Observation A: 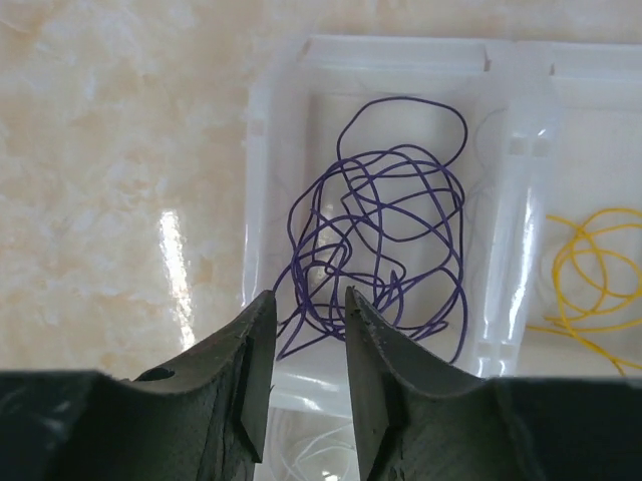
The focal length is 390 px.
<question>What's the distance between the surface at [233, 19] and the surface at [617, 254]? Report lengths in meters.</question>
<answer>0.27</answer>
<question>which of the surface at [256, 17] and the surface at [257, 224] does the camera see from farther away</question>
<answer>surface at [256, 17]</answer>
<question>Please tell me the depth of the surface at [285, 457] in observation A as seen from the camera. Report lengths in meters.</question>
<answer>0.29</answer>
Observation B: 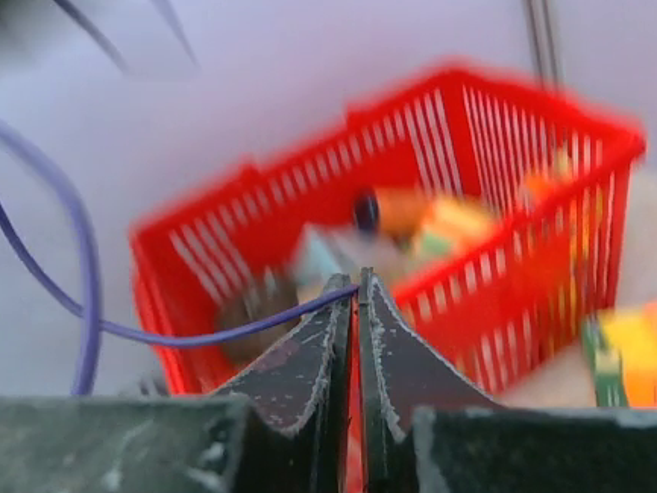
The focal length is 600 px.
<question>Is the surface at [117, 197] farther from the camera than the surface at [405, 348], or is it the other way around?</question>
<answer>surface at [117, 197]</answer>
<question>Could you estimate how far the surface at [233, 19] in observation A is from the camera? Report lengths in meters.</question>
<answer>0.24</answer>
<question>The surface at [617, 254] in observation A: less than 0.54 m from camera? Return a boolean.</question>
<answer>true</answer>
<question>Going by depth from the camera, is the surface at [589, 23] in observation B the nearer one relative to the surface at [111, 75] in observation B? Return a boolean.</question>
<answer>false</answer>
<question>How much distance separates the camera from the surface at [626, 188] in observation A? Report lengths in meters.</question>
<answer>0.22</answer>
